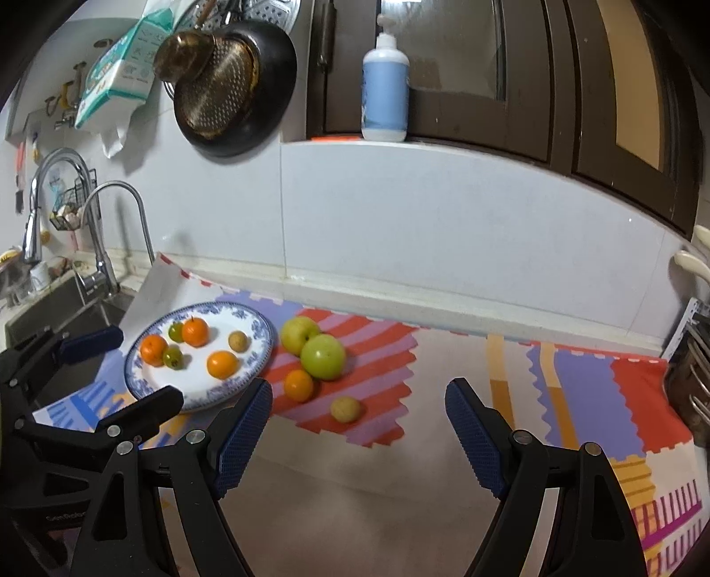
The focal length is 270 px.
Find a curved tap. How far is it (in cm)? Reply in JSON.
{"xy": [141, 208], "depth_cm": 31.2}
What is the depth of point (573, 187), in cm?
23.6
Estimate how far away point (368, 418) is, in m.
0.257
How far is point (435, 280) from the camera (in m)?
0.357
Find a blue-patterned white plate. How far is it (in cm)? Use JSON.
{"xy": [195, 386], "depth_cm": 26.6}
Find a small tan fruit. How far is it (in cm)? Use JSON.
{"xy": [238, 341], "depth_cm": 31.5}
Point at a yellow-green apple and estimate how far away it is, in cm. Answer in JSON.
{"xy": [300, 334], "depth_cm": 30.7}
